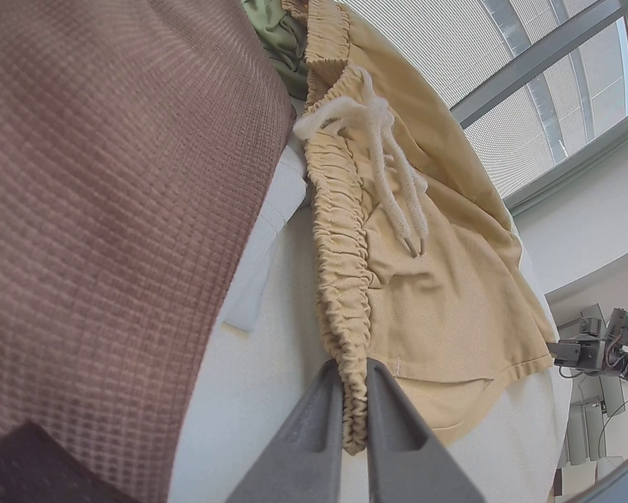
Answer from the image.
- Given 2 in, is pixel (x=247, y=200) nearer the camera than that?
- no
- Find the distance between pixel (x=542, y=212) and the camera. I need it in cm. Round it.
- about 134 cm
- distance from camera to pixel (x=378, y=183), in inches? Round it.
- about 4 in
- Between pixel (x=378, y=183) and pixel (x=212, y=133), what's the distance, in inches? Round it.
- about 3 in
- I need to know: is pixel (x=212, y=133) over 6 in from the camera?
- no
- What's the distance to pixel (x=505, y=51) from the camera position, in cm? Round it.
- about 74 cm
